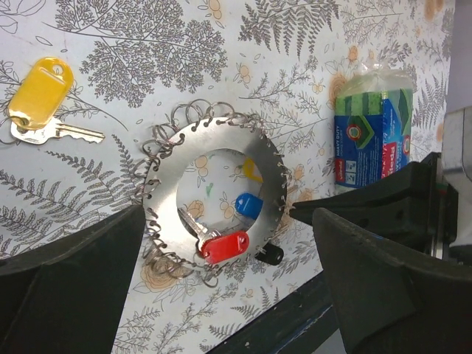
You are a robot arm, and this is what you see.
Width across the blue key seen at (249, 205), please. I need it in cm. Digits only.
3
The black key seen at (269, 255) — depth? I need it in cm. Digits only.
32
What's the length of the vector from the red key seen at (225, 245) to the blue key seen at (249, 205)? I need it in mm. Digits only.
49
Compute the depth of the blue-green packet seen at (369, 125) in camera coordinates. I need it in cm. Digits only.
33
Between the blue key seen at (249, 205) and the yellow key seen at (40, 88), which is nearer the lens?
yellow key
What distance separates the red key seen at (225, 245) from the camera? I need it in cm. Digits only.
26
